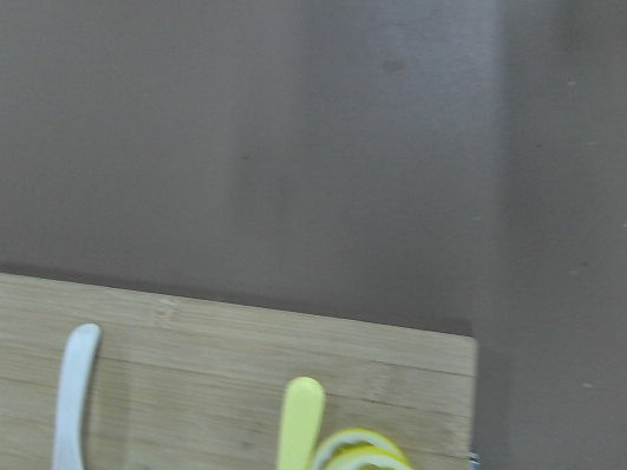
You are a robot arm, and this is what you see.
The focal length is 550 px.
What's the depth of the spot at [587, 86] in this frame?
327 mm

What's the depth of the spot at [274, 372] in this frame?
325 mm

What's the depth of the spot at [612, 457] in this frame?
305 mm

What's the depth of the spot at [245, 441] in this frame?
323 mm

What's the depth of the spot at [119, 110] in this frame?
379 mm

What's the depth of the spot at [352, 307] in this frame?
338 mm

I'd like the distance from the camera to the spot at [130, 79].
380 mm

